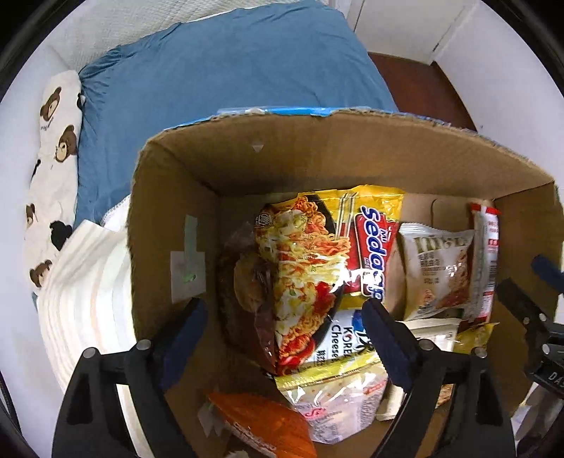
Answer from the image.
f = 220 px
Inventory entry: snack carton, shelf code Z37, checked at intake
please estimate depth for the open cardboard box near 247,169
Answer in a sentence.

The estimated depth of the open cardboard box near 247,169 from the camera is 12.4 cm.

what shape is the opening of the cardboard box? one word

Rectangular

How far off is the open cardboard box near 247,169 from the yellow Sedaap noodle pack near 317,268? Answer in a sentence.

A straight line from the yellow Sedaap noodle pack near 317,268 to the open cardboard box near 247,169 would be 7.6 cm long.

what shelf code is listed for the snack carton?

Shelf code Z37

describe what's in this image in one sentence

A black gripper is held over an open cardboard box of assorted food packets, with a blue cloth and a white animal-print fabric behind it.

